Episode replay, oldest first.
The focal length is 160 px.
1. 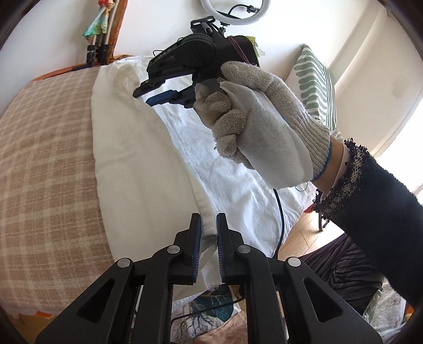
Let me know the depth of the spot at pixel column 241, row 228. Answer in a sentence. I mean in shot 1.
The depth of the spot at pixel column 241, row 228 is 0.182 meters.
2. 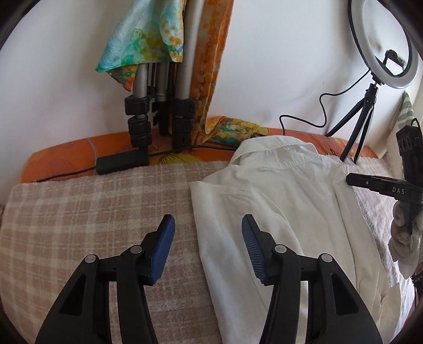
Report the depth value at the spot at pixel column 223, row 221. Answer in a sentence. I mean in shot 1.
The distance from the camera to the spot at pixel column 223, row 221 is 0.105 meters.
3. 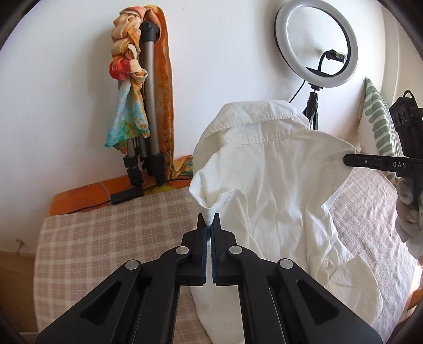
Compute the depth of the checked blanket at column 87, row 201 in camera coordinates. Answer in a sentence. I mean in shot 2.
The distance from the camera to the checked blanket at column 87, row 201 is 0.138 meters.
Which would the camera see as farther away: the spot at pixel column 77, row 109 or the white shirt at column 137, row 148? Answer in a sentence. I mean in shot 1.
From the camera's viewpoint, the farther of the spot at pixel column 77, row 109 and the white shirt at column 137, row 148 is the spot at pixel column 77, row 109.
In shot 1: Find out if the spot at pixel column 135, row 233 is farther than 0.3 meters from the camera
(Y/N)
N
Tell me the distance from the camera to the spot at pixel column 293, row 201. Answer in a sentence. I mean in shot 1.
Measured from the camera, the spot at pixel column 293, row 201 is 0.252 meters away.
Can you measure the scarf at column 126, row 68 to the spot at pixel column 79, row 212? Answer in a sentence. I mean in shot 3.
The distance separating the scarf at column 126, row 68 and the spot at pixel column 79, row 212 is roughly 0.279 meters.
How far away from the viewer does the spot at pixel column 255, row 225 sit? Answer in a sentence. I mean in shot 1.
The camera sees the spot at pixel column 255, row 225 at a depth of 0.198 meters.
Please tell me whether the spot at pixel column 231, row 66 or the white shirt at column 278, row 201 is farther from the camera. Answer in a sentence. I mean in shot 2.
Of the two, the spot at pixel column 231, row 66 and the white shirt at column 278, row 201, the farther is the spot at pixel column 231, row 66.
